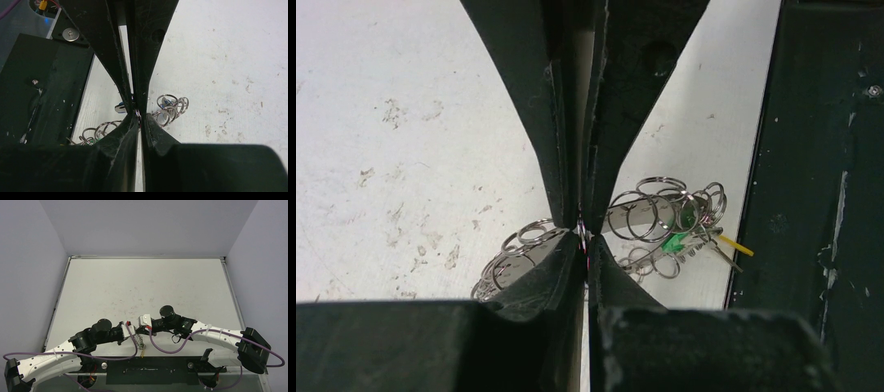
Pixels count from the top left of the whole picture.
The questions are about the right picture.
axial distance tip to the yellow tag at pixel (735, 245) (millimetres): 63
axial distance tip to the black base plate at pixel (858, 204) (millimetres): 82
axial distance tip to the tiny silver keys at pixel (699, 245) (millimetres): 65
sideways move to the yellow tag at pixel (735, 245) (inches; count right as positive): +4.3
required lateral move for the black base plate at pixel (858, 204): right
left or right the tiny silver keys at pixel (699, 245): right
